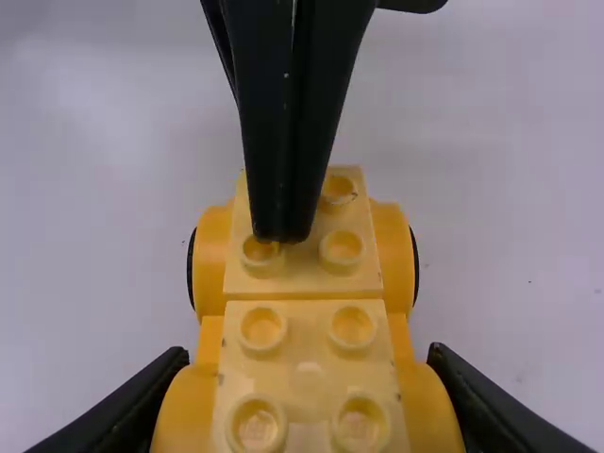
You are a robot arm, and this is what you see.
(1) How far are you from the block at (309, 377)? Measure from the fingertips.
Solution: About 3.1 cm
